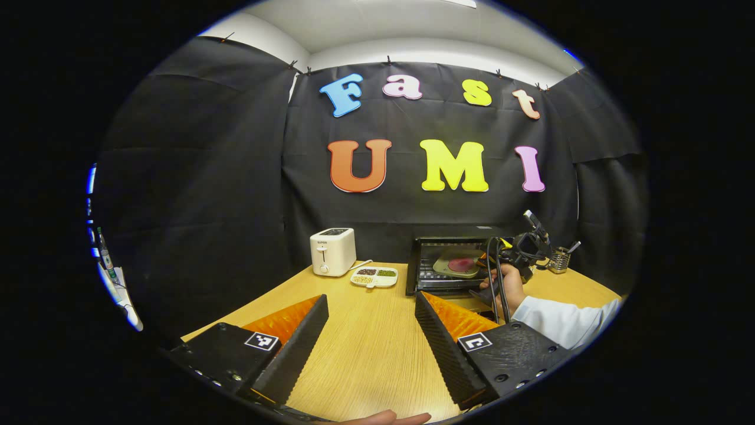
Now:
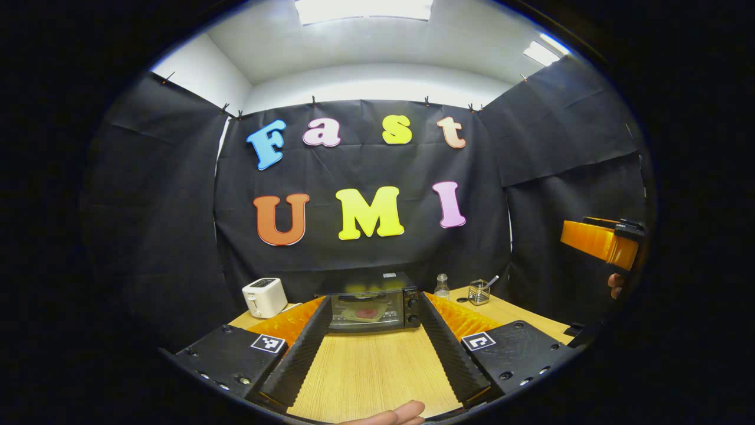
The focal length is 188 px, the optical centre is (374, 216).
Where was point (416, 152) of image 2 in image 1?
[497, 115]
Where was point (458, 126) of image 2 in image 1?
[531, 99]
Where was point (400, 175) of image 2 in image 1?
[484, 133]
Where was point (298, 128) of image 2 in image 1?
[376, 82]
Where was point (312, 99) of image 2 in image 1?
[387, 59]
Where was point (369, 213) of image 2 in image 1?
[454, 165]
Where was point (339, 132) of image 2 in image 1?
[420, 88]
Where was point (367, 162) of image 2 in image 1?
[451, 117]
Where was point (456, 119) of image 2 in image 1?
[528, 93]
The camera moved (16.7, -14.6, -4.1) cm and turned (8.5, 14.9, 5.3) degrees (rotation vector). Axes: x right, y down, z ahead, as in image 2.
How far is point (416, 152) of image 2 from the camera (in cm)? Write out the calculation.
Same point in image 1: (497, 115)
Lens distortion: too large to triangulate
Depth ≈ 104.0 cm
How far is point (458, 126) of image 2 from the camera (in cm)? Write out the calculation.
Same point in image 1: (531, 99)
Lens distortion: too large to triangulate
Depth ≈ 102.2 cm
